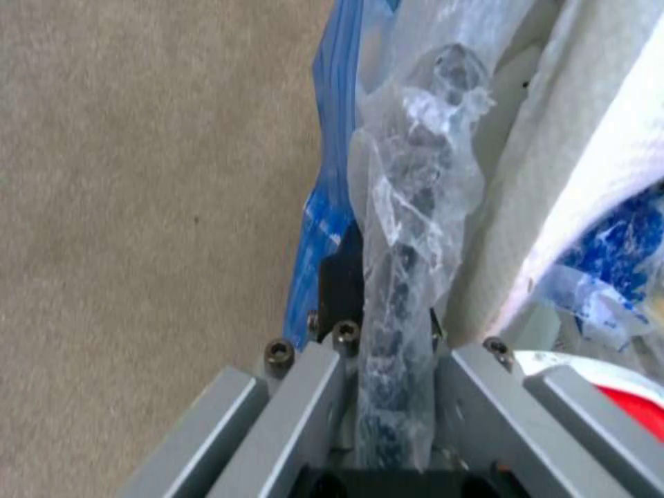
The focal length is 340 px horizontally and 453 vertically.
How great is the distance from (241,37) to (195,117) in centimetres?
10.7

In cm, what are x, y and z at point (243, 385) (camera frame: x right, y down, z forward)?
(-2.2, 2.5, 8.4)

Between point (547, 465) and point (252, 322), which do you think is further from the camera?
point (252, 322)

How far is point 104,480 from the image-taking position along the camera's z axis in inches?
12.97

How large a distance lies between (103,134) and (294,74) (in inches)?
9.35

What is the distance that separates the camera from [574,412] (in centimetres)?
7.8

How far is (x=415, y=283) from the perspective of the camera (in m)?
0.092

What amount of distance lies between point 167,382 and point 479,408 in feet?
1.177

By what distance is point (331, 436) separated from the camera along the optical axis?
9.2 centimetres

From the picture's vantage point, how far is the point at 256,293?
408 millimetres

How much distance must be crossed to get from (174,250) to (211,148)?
0.340 ft

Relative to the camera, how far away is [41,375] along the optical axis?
12.78 inches

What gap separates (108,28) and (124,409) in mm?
327

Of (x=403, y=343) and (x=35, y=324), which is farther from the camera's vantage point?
(x=35, y=324)

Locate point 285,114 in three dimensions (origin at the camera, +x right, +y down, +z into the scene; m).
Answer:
(-0.061, -0.137, 0.448)

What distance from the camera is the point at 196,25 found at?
0.425m

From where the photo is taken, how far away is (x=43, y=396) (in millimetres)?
323

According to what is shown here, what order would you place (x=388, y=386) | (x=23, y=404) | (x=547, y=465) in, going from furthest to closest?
(x=23, y=404)
(x=388, y=386)
(x=547, y=465)

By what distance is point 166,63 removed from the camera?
407mm

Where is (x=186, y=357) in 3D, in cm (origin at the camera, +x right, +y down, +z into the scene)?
(-16.0, 8.8, 37.0)

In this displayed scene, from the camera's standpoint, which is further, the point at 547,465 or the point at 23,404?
the point at 23,404

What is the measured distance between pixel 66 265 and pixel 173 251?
0.103 meters

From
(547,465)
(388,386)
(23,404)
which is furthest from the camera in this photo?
(23,404)
